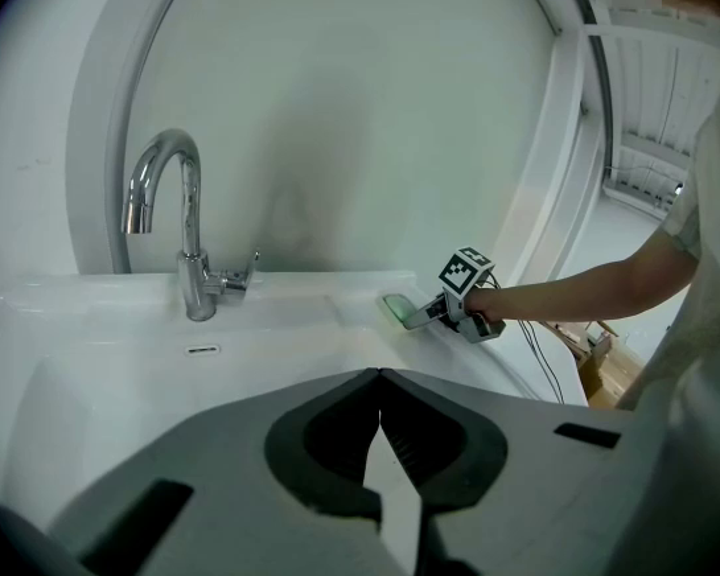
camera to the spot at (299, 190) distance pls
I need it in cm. 43 cm or so.
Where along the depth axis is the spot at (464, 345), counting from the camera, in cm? Roughly 39 cm from the viewpoint.
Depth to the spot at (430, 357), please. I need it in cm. The camera is 36 cm from the spot at (430, 357).
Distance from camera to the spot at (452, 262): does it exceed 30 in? No
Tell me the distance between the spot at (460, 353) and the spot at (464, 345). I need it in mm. Best guess: 29 mm.
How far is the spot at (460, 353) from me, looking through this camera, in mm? Maybe 371 mm.
